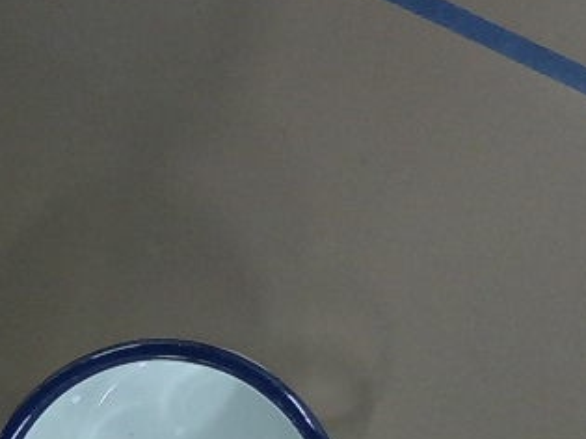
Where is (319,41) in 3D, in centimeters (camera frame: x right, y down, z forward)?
(1.0, -7.1, 36.0)

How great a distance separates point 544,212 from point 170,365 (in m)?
0.18

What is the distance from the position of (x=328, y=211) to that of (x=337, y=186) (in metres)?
0.01

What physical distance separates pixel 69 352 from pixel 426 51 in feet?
0.62

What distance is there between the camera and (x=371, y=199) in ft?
1.16

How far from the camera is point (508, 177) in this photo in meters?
0.36

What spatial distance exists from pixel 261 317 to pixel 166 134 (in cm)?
8.4

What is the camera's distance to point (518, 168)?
357mm

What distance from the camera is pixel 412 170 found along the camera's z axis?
0.36 metres

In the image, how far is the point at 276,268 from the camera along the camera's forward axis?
352 mm

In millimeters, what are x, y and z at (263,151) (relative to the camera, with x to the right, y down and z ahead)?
(-12, -27, 356)

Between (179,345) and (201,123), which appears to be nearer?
(179,345)

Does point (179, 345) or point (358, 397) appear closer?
point (179, 345)

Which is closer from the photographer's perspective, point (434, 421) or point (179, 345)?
point (179, 345)

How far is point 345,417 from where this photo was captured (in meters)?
0.35

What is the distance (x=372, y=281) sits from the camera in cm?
35.2

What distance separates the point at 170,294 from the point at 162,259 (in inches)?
0.58

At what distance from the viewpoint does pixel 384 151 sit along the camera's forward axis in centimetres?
35.7

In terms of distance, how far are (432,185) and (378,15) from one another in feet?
0.23

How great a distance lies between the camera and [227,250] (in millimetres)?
352

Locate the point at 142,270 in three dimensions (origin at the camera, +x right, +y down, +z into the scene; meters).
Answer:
(-0.062, 0.021, 0.351)
